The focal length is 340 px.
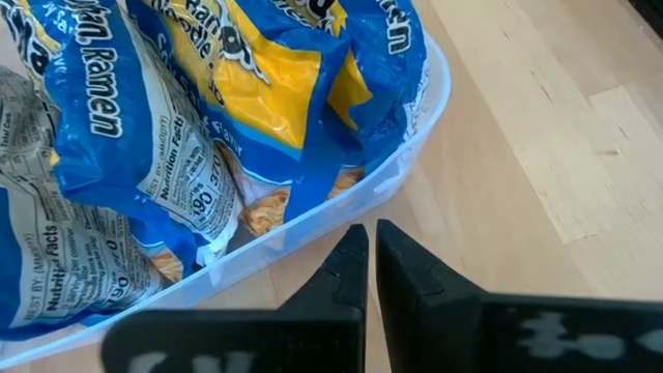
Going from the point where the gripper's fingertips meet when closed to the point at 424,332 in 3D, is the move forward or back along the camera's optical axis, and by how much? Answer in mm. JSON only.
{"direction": "back", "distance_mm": 49}

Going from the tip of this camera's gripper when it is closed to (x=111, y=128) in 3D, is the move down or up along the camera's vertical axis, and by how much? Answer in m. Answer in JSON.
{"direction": "up", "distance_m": 0.034}

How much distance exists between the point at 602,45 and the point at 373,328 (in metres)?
0.203

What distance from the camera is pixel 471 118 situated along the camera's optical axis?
0.188 m

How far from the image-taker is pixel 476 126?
18.6 centimetres

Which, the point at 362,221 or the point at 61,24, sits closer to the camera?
the point at 61,24

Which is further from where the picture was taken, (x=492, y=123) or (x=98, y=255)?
(x=492, y=123)

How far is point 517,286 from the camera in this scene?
156 mm

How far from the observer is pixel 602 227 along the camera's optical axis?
0.522 ft

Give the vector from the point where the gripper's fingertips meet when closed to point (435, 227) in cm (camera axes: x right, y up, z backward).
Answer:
(4.3, -0.2, -6.2)

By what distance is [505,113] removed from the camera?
186 mm

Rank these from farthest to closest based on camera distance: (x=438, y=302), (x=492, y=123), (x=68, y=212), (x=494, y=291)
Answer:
(x=492, y=123) > (x=494, y=291) > (x=68, y=212) > (x=438, y=302)

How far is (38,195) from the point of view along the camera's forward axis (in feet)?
0.364

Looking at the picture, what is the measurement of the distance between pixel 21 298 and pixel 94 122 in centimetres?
5.9

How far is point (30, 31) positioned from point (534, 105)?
22.0 cm

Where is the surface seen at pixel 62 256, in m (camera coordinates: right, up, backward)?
(-0.088, -0.023, -0.110)

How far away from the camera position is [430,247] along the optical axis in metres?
0.168

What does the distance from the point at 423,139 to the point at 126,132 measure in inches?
5.48

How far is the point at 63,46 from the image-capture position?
0.310ft

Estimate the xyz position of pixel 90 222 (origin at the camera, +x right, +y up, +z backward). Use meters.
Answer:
(-0.089, -0.013, -0.124)

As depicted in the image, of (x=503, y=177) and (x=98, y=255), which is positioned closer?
(x=98, y=255)

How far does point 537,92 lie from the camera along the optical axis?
0.187 metres

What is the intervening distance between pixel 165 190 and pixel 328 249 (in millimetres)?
92

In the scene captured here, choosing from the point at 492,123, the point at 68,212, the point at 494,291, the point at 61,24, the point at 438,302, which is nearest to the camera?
the point at 438,302

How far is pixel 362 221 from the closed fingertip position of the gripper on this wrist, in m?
0.069

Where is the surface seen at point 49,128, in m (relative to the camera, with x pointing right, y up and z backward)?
(-0.111, 0.023, -0.131)

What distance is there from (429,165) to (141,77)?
139 millimetres
